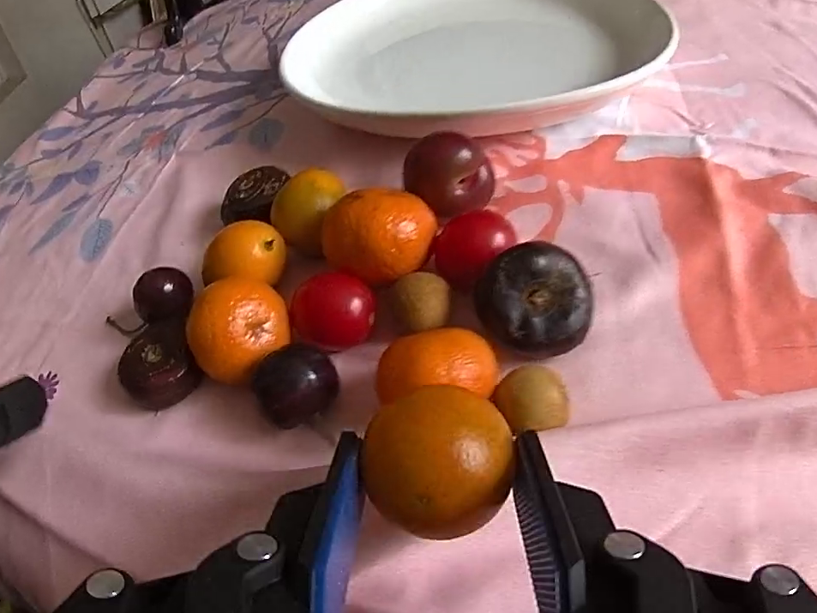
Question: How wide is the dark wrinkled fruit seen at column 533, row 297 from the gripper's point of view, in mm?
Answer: Measured across, the dark wrinkled fruit seen at column 533, row 297 comes to 41 millimetres.

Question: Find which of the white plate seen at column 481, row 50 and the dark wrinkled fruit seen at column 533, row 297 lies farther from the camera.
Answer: From the camera's viewpoint, the farther of the white plate seen at column 481, row 50 and the dark wrinkled fruit seen at column 533, row 297 is the white plate.

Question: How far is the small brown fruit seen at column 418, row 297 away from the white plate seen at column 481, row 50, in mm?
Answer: Straight-line distance, the small brown fruit seen at column 418, row 297 to the white plate seen at column 481, row 50: 223 millimetres.

